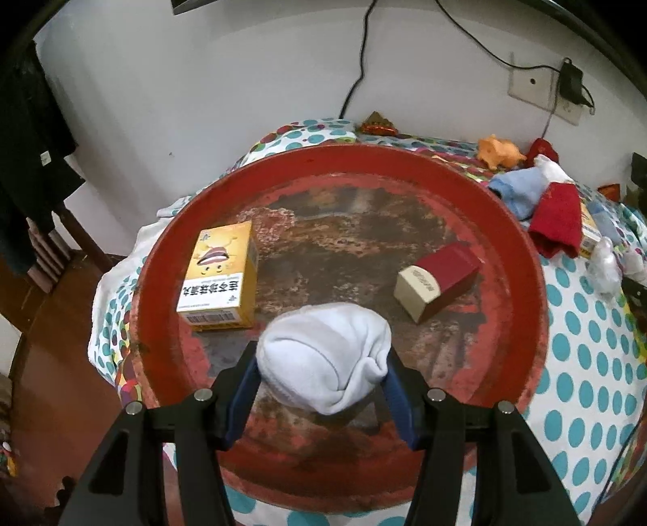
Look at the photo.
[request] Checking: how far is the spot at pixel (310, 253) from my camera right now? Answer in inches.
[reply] About 8.3 in.
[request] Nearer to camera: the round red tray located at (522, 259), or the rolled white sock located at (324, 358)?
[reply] The rolled white sock.
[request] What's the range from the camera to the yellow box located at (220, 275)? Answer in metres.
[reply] About 0.168 m.
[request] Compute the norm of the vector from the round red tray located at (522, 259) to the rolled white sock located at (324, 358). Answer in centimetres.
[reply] About 17.3 cm.
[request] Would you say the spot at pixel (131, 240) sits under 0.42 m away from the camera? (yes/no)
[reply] No.
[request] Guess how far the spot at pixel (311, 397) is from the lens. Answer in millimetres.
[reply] About 88 mm.
